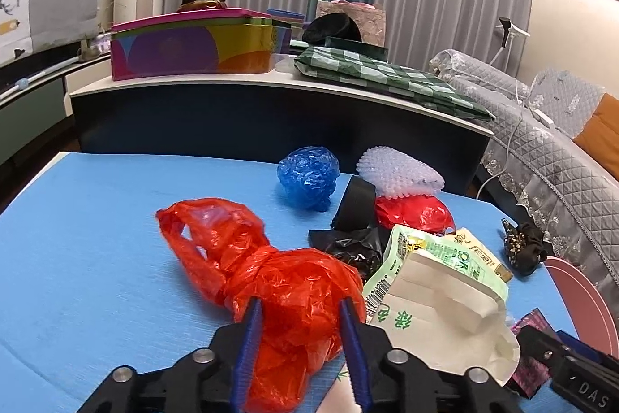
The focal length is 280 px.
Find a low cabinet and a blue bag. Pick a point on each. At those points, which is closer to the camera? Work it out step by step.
Low cabinet: pixel (257, 117), depth ≈ 28.9 cm
Blue bag: pixel (308, 176), depth ≈ 23.7 cm
Depths: 23.7 < 28.9
Closer: blue bag
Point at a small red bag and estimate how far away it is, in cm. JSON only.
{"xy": [413, 211], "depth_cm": 23.1}
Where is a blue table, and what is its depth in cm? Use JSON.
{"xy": [78, 257], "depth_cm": 18.4}
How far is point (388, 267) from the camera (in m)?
0.185
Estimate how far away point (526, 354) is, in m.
0.130
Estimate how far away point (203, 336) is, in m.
0.159
